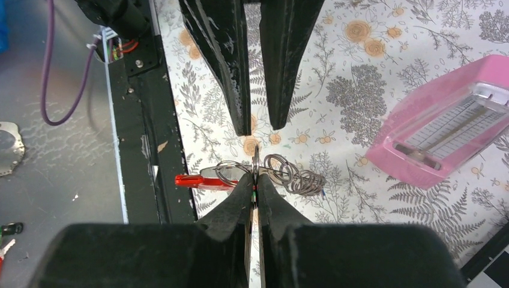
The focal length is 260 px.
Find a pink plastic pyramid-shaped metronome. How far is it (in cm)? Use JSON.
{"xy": [448, 120], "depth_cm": 22.7}
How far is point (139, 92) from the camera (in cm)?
48.9
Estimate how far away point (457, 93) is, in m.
0.202
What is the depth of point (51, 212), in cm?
47.8
